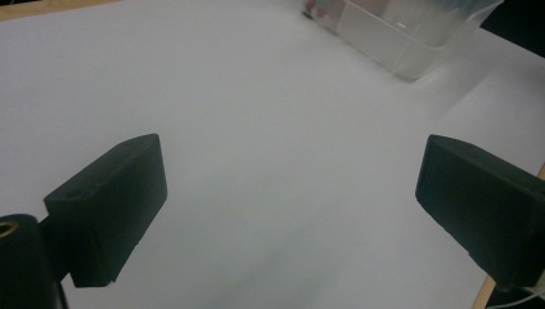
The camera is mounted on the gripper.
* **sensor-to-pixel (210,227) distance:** 203 millimeters
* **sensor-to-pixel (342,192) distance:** 242 millimeters
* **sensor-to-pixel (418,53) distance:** 340 millimeters
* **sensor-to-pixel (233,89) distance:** 304 millimeters
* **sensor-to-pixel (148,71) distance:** 300 millimeters
